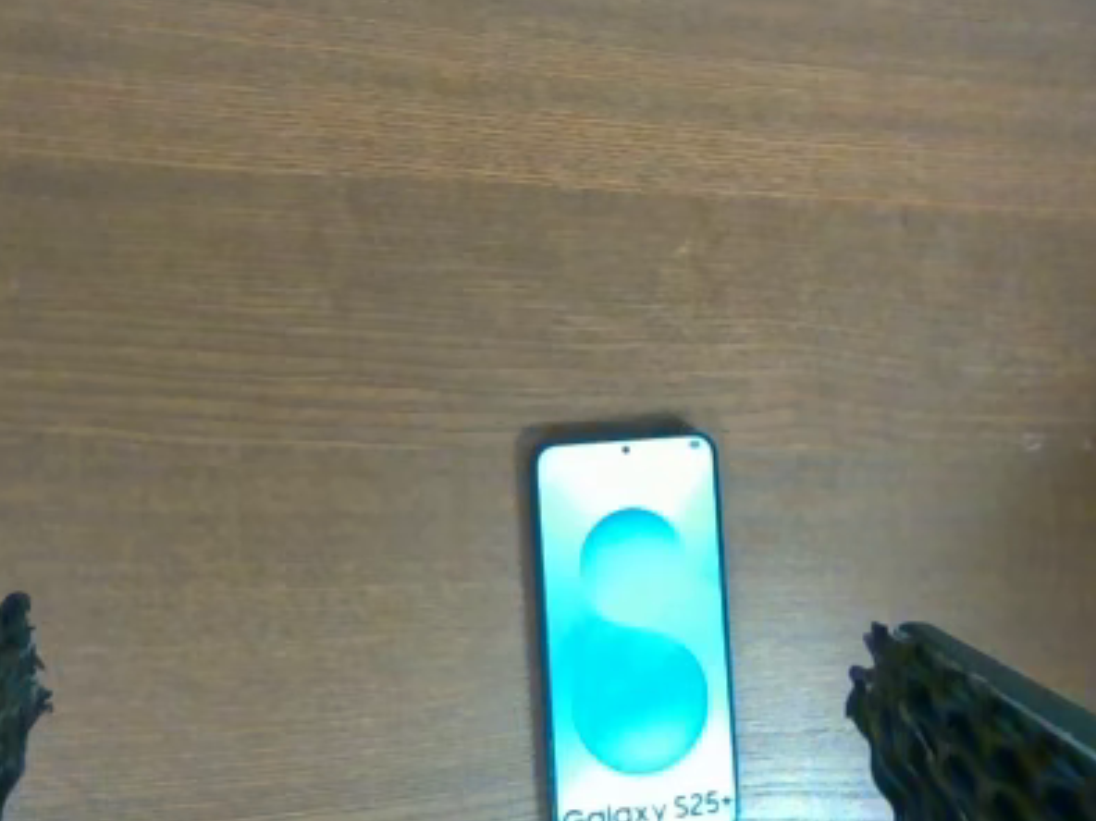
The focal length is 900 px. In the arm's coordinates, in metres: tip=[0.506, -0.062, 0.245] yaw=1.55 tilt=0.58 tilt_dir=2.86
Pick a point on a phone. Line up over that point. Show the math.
Phone: pixel (625, 495)
Spot straight below the gripper: (345, 502)
Offset right in the picture: about 0.108 m
Offset up in the picture: about 0.004 m
Picture right, in the arm's axes = (cos(yaw), sin(yaw)) = (cos(1.55), sin(1.55)) = (0.021, 1.000)
Picture up, in the arm's axes = (-sin(yaw), cos(yaw)) = (-1.000, 0.021)
Move = offset right * picture right + offset up * picture up = 0.108 * (0.021, 1.000) + 0.004 * (-1.000, 0.021) = (-0.002, 0.108) m
New position = tip + move = (0.506, -0.062) + (-0.002, 0.108) = (0.504, 0.046) m
Distance to move = sqrt((-0.002)^2 + 0.108^2) = 0.108 m
Already lined up (within 0.02 m)? 0.108 >= 0.02, so no
